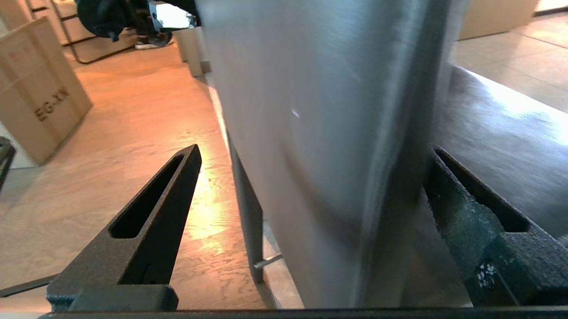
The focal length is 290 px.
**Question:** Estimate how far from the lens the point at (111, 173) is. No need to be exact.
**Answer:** ~115cm.

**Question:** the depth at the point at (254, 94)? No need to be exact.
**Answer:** ~20cm.

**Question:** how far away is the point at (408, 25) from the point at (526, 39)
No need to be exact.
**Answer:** ~289cm.

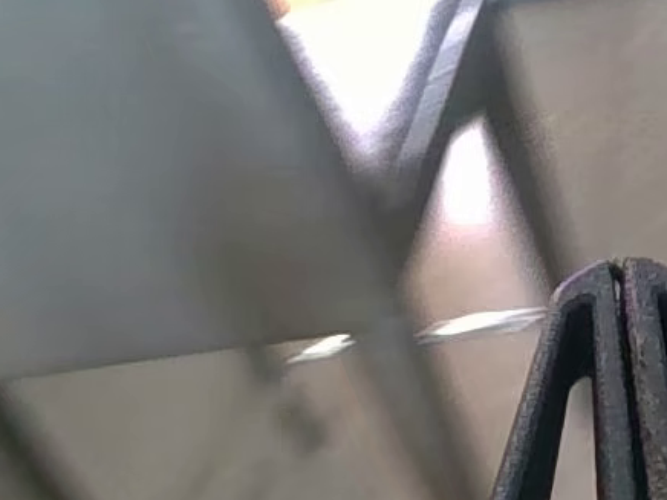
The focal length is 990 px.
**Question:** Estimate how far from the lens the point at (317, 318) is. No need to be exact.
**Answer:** ~58cm.

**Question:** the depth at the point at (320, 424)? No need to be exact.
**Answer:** ~133cm.

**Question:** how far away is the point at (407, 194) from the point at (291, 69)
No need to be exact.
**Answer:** ~15cm.

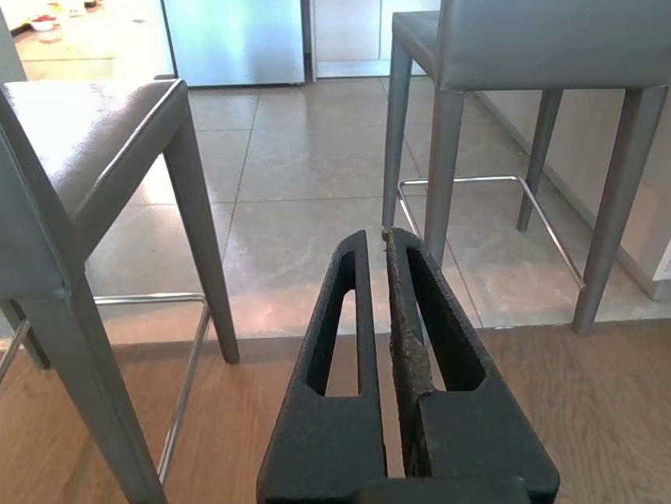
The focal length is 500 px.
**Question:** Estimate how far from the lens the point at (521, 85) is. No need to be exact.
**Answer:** ~77cm.

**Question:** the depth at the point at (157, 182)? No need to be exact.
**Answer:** ~168cm.

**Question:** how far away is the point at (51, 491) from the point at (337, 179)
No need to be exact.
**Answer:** ~115cm.

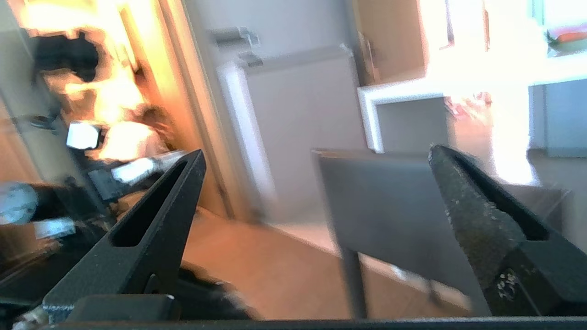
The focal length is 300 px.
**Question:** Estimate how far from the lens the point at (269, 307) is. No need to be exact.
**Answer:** ~139cm.

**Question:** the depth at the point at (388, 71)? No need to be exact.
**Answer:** ~287cm.

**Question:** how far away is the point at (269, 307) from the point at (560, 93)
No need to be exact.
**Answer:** ~227cm.

